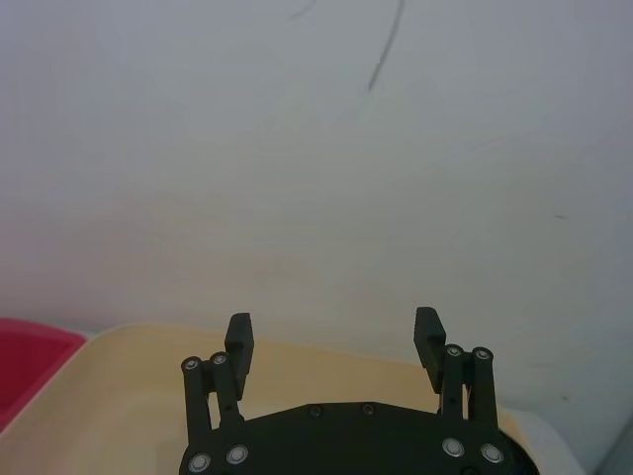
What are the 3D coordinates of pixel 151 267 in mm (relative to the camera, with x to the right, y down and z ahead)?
(-164, 30, 393)

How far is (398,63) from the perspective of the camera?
31.6 cm

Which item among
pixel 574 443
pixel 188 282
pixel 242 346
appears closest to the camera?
pixel 242 346

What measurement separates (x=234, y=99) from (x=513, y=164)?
0.253 meters

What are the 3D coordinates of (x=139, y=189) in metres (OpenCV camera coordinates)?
(-0.161, -0.045, 0.359)

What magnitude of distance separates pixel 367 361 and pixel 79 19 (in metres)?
0.372

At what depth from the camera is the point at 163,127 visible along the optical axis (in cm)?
33.7

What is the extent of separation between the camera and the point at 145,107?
33.0 centimetres

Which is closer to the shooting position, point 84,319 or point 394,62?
point 394,62

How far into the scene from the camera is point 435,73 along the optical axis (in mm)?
319

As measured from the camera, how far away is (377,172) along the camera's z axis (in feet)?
1.158

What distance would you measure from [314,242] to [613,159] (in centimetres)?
28.1

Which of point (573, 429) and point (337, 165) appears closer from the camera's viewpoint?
point (337, 165)

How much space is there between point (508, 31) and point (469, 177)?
0.120 m

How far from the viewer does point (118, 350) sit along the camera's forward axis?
1.082ft

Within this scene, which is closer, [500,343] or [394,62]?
[394,62]

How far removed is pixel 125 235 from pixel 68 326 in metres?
0.141

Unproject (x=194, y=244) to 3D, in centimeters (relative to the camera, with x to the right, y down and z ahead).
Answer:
(-11.7, 0.7, 38.2)

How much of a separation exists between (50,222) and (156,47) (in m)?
0.198

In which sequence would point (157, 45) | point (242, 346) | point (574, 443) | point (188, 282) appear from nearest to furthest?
point (242, 346) < point (157, 45) < point (188, 282) < point (574, 443)

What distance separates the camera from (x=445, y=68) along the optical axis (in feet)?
1.042

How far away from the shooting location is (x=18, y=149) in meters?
0.343

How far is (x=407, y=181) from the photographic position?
0.356 metres
